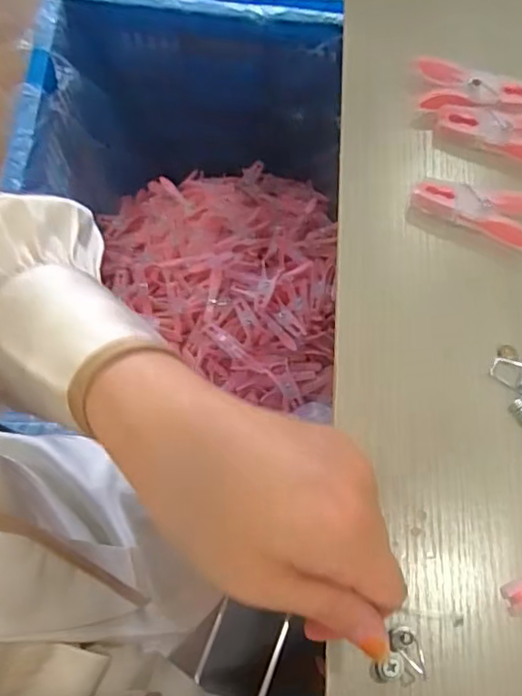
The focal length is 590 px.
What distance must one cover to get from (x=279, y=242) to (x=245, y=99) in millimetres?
255

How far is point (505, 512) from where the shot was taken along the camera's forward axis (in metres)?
0.271

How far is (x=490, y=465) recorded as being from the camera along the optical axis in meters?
0.284

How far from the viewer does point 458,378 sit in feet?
1.004

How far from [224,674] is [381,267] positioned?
0.353 meters

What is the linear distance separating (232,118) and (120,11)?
198mm

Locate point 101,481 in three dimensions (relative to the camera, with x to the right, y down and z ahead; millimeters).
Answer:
(-115, 105, 459)

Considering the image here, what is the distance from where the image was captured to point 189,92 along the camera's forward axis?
1.047 meters

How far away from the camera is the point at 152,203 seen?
1053 mm

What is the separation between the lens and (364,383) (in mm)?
306

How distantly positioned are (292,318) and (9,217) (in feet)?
1.929

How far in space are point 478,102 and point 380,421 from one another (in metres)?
0.218

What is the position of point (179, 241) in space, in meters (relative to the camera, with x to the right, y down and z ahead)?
(-0.109, -0.144, 0.960)

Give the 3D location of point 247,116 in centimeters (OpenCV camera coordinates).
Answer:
(-0.6, -35.6, 105.4)

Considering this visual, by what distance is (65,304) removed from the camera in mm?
281

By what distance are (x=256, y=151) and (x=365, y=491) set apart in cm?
95.6

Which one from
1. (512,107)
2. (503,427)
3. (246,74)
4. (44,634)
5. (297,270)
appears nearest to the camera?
(44,634)

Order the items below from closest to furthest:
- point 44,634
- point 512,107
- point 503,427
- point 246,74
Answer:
point 44,634 → point 503,427 → point 512,107 → point 246,74

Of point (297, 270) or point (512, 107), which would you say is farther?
point (297, 270)

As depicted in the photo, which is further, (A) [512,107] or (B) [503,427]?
(A) [512,107]

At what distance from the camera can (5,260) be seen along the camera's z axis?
299 millimetres

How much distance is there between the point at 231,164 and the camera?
1121 millimetres

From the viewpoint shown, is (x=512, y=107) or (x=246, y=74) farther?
(x=246, y=74)
